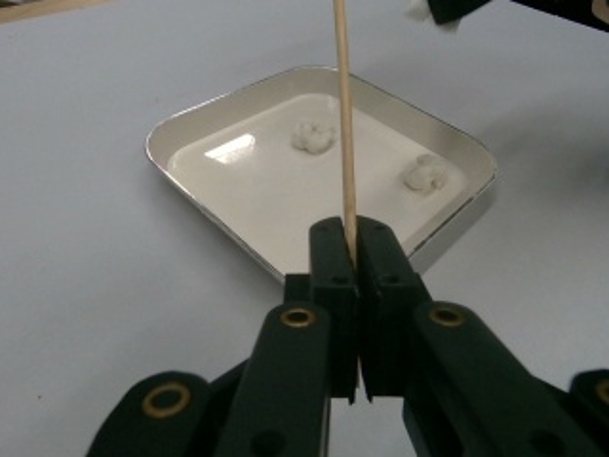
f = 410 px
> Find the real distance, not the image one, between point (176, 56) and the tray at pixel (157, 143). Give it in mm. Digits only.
135
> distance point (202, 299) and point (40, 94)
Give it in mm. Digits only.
202
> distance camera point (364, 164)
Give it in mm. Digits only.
242
